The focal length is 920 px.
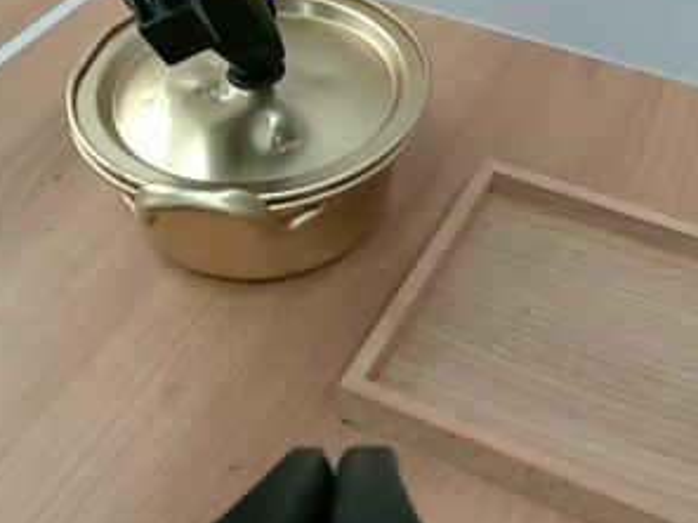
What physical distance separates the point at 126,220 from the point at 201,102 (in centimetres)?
9.0

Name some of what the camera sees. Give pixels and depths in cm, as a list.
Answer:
- wooden tray (578, 316): 41.8 cm

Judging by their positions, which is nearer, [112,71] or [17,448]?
[17,448]

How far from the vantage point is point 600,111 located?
532mm

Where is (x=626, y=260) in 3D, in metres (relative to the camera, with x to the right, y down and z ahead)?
(0.136, -0.001, 0.439)

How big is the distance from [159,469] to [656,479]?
0.201 metres

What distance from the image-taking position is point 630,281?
430 mm

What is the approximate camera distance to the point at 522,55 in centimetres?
57.3

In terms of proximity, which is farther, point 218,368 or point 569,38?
point 569,38

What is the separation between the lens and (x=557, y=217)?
46.1 centimetres

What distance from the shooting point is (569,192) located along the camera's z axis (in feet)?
1.484

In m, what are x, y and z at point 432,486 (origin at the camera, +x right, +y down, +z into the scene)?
(0.034, 0.091, 0.373)

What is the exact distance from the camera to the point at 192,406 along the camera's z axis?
0.405m

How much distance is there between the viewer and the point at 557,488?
0.354m

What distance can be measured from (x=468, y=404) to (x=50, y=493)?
172mm

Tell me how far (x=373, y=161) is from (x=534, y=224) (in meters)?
0.105

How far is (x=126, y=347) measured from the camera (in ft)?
1.405

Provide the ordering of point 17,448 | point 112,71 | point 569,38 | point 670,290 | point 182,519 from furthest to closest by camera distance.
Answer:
point 569,38, point 112,71, point 670,290, point 17,448, point 182,519
